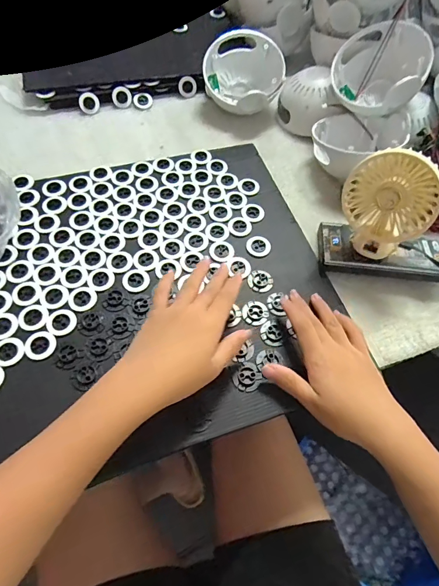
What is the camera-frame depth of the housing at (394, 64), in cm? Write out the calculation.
Edge pixels: (330, 67), (432, 66)
True size parallel to the image plane: about 13.2 cm
Size in the image = sqrt((432 - 330)^2 + (67 - 66)^2) = 102 px
Focal length: about 370 px
Depth = focal length * true size / size in the image = 370 * 13.2 / 102 = 47.9 cm
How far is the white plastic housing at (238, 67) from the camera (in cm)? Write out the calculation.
Edge pixels: (243, 28), (243, 116)
True size parallel to the image plane: about 12.8 cm
Size in the image = 116 - 28 = 88 px
Depth = focal length * true size / size in the image = 370 * 12.8 / 88 = 53.8 cm
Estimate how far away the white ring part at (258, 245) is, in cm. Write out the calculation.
Edge pixels: (245, 247), (271, 247)
True size parallel to the image plane: about 3.0 cm
Size in the image = 271 - 245 = 26 px
Depth = focal length * true size / size in the image = 370 * 3.0 / 26 = 42.7 cm
